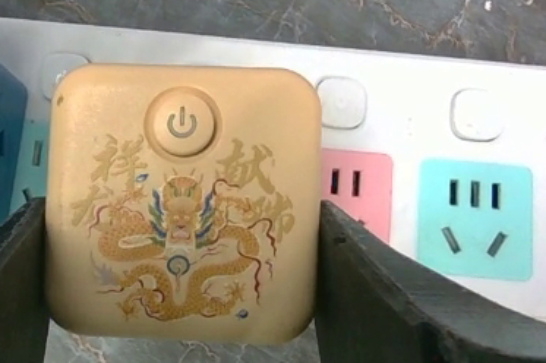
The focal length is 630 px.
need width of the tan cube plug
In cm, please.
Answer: 5.5 centimeters.
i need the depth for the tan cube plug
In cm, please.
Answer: 12.7 centimeters.
